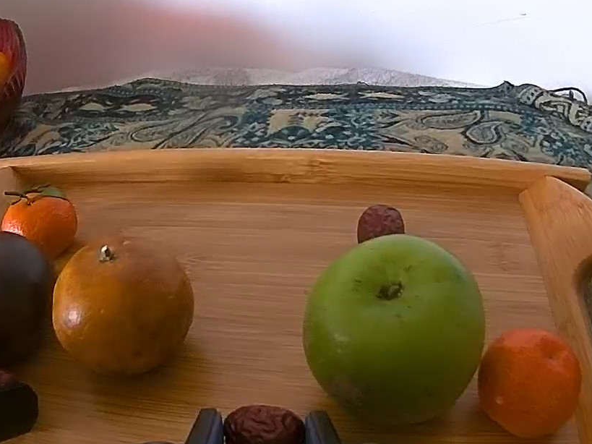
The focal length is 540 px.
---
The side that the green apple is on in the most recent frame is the right.
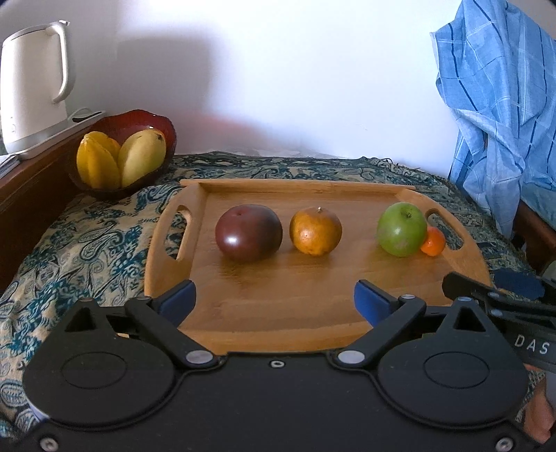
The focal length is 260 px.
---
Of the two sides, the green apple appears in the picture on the right.
